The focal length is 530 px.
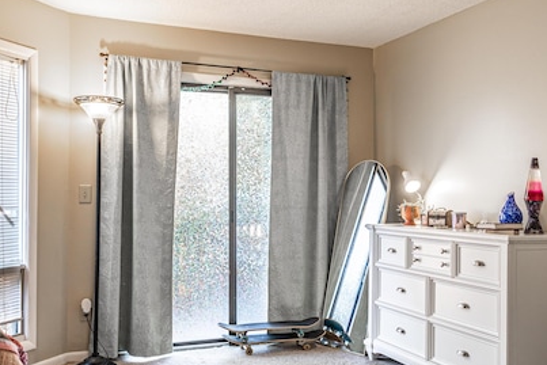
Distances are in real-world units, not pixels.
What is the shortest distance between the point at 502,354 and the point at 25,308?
2.92m

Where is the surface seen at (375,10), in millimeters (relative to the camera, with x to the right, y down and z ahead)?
(707, -1194, 3660)

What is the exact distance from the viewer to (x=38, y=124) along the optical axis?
357 cm

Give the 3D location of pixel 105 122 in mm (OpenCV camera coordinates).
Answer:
(-1196, -425, 3781)

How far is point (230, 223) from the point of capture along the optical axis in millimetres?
4265

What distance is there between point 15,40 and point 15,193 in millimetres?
984

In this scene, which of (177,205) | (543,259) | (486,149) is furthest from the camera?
(177,205)

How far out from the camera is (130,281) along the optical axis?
3.88m

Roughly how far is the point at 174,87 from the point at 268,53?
0.87 metres

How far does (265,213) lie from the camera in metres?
4.37

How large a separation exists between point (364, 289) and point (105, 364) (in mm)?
1938

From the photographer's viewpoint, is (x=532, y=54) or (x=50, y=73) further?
(x=50, y=73)

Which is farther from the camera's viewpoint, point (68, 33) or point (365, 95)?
point (365, 95)

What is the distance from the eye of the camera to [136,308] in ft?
12.5

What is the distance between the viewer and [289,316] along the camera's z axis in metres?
4.28

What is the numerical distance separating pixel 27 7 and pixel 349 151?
2.66 m

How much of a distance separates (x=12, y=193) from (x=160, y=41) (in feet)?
5.05

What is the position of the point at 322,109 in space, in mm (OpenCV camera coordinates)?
(409, -611, 4406)

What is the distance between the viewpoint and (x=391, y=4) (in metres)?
3.55

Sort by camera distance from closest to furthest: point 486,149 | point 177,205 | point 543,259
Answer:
point 543,259
point 486,149
point 177,205

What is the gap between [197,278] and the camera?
4167 millimetres

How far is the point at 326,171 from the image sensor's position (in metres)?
4.39
